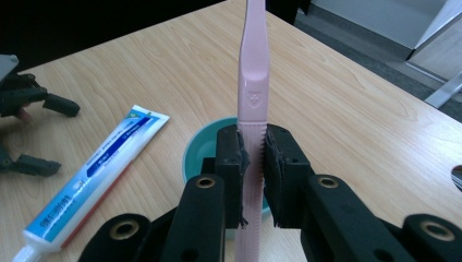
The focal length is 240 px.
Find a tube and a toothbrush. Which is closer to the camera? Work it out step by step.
Tube: pixel (48, 231), depth ≈ 21.3 cm
Toothbrush: pixel (254, 57), depth ≈ 8.8 cm
Compare the depths: 8.8 < 21.3
Closer: toothbrush
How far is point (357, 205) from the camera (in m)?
0.060
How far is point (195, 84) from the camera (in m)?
0.379
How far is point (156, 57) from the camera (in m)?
0.423
